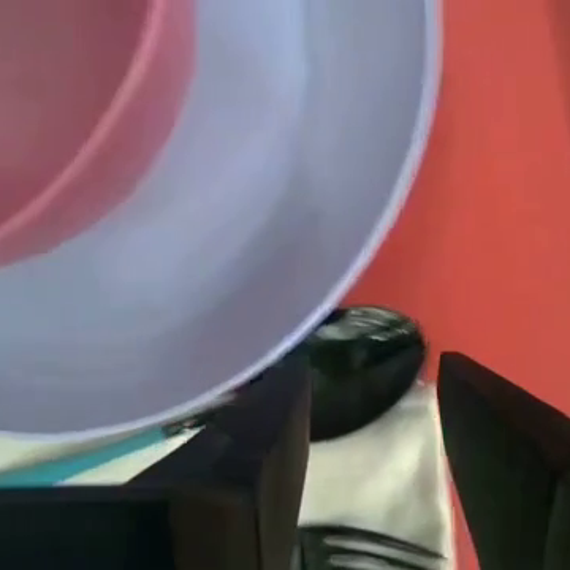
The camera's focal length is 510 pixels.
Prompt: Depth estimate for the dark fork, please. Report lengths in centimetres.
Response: The picture puts the dark fork at a depth of 17.4 cm.

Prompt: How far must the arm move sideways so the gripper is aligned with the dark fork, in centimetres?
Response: To line the gripper up with the dark fork, it needs to move 0.5 cm left.

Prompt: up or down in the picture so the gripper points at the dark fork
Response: In this camera frame, the fingers aim at the dark fork once they move down.

